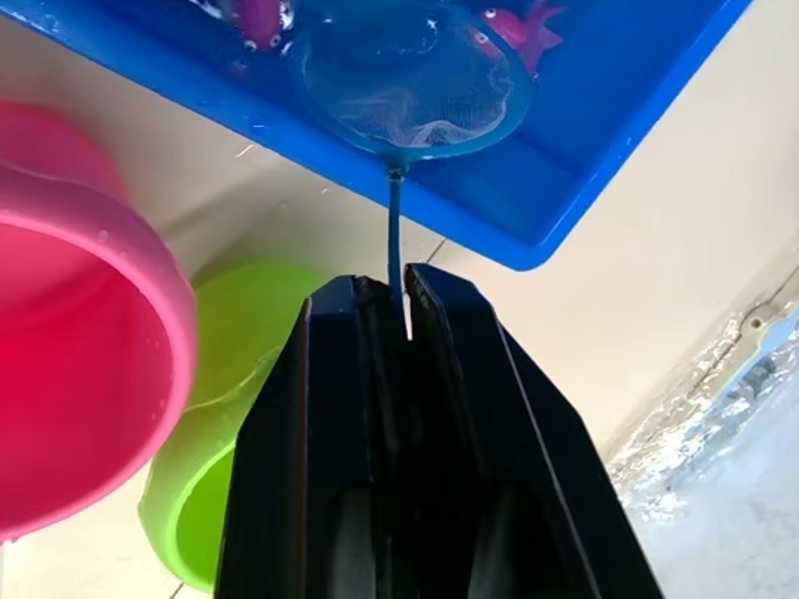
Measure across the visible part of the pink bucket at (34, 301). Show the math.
Actual size ≈ 12.2 cm
Edges: (34, 108), (34, 529)
Size in the image = 529 - 108 = 421 px
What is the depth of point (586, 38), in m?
0.222
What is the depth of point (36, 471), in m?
0.165
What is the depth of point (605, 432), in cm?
43.3
